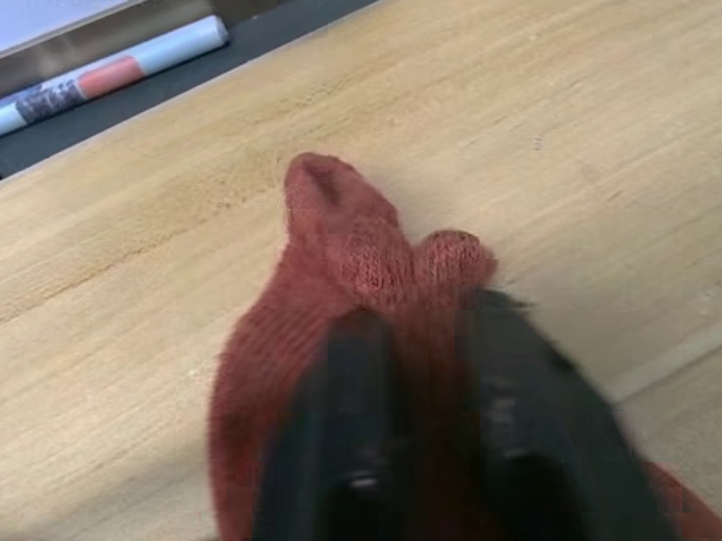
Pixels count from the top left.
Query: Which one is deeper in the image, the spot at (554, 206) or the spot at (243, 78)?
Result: It's the spot at (243, 78).
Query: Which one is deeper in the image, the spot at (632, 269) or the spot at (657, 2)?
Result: It's the spot at (657, 2).
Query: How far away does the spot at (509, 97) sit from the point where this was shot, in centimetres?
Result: The depth is 14.4 centimeters.
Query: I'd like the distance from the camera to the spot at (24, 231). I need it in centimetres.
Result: 14.7 centimeters, roughly.
